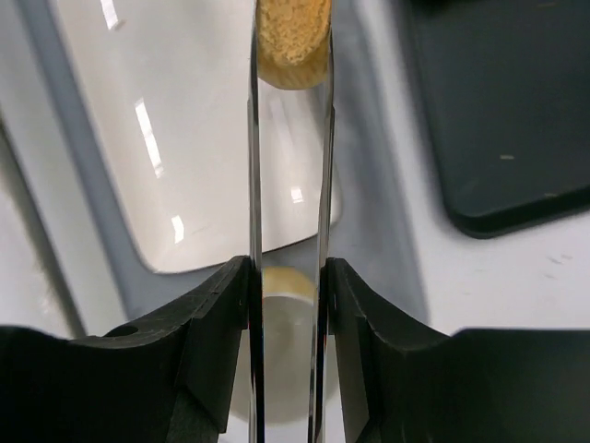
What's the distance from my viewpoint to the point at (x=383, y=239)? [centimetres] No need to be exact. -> 29
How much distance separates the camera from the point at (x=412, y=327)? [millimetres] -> 79
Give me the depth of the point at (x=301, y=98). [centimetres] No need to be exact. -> 26
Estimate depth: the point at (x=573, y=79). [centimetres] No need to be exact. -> 29
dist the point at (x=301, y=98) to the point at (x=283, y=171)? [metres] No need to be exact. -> 0.05
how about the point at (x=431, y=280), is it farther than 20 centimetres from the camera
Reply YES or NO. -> YES
